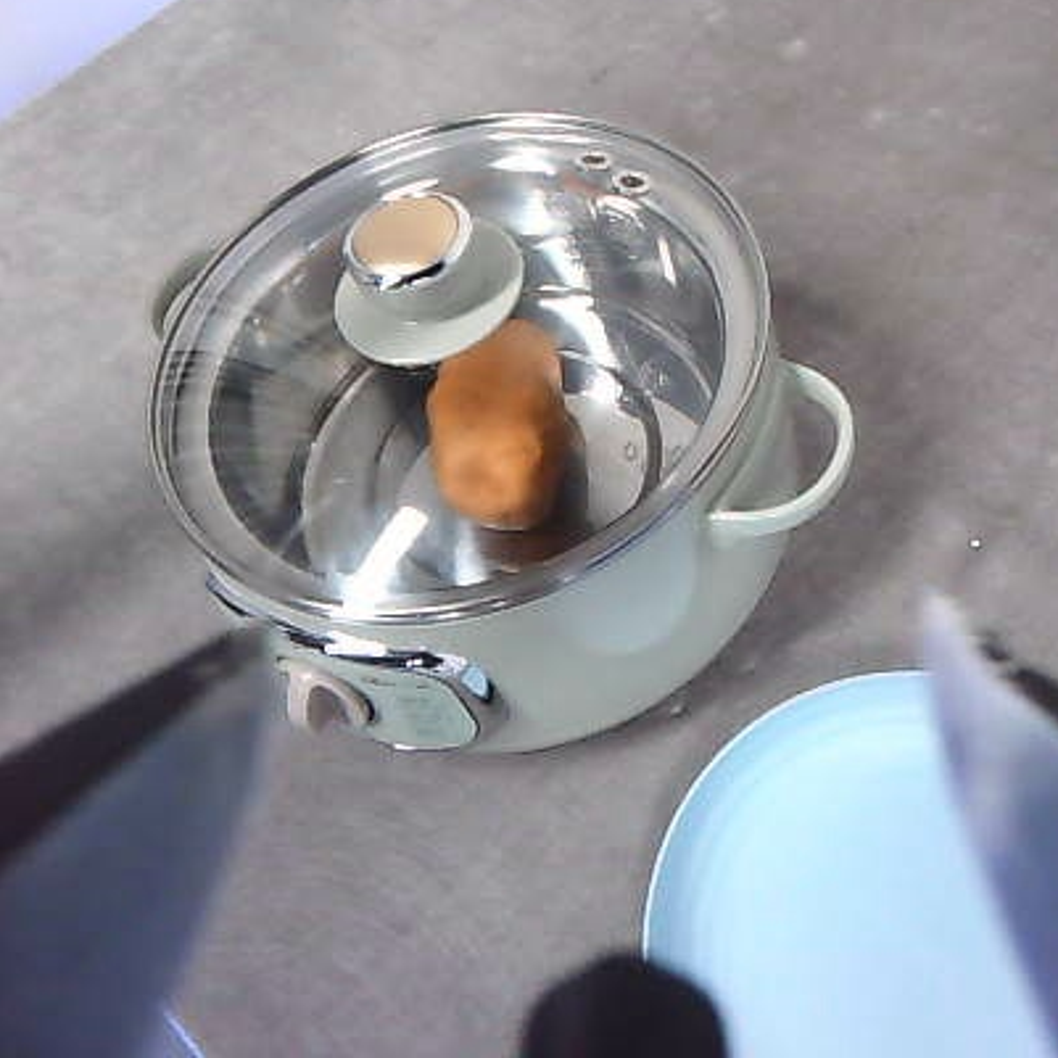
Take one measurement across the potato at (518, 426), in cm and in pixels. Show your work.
True size ≈ 5.6 cm
Edges: (428, 426), (568, 426)
Size in the image = 568 - 428 = 140 px
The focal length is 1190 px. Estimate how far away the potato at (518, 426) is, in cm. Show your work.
Distance from the camera = focal length × true size / size in the image = 1190 × 5.6 / 140 = 47.6 cm
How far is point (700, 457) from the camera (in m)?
0.400
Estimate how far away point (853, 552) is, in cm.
52.0
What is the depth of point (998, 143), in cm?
64.2
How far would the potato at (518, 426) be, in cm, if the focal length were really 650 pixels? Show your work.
Distance from the camera = focal length × true size / size in the image = 650 × 5.6 / 140 = 26.0 cm
